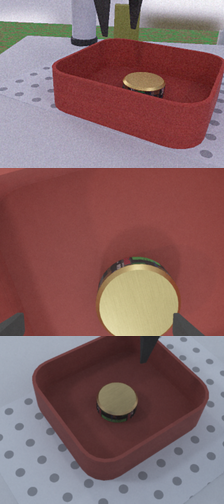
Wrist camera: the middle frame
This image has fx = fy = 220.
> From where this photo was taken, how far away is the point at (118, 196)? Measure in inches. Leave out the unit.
8.6
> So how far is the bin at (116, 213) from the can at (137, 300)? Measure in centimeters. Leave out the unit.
9.0
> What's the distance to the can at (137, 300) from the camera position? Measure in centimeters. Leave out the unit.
20.9
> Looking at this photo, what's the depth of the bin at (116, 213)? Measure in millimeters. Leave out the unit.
223
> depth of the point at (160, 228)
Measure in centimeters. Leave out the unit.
22.7
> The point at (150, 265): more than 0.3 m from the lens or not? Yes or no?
No
